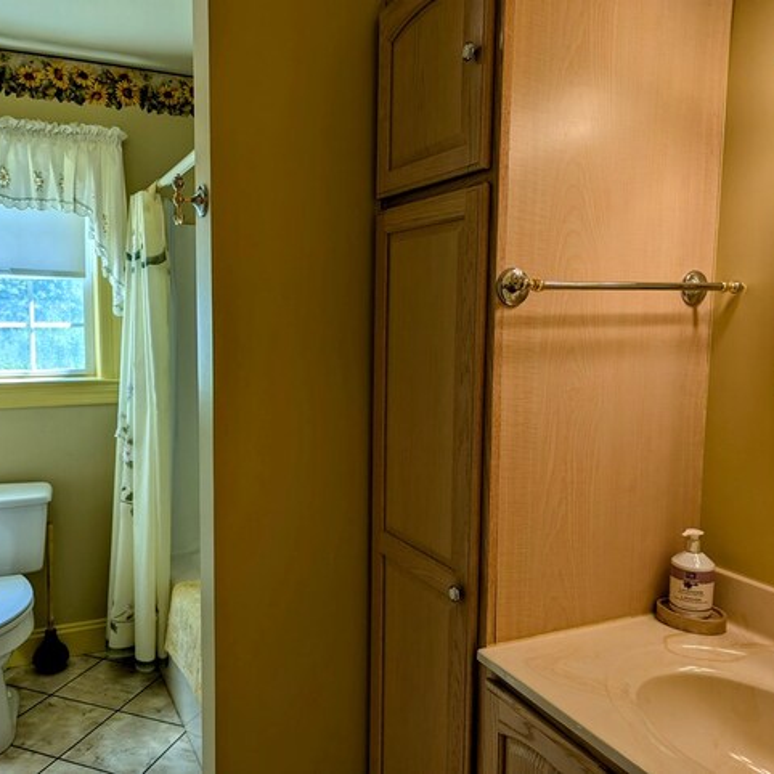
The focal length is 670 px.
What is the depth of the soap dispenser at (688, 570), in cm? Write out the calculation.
Edge pixels: (695, 528), (689, 613)
True size: about 16.2 cm
Size in pixels = sqrt((695 - 689)^2 + (613 - 528)^2) = 85 px
Distance from the camera = focal length * true size / size in pixels = 670 * 16.2 / 85 = 127.7 cm
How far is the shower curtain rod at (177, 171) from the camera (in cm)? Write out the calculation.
Edge pixels: (156, 188), (195, 155)
True size: about 17.8 cm
Size in pixels = sqrt((195 - 156)^2 + (188 - 155)^2) = 51 px
Distance from the camera = focal length * true size / size in pixels = 670 * 17.8 / 51 = 233.8 cm
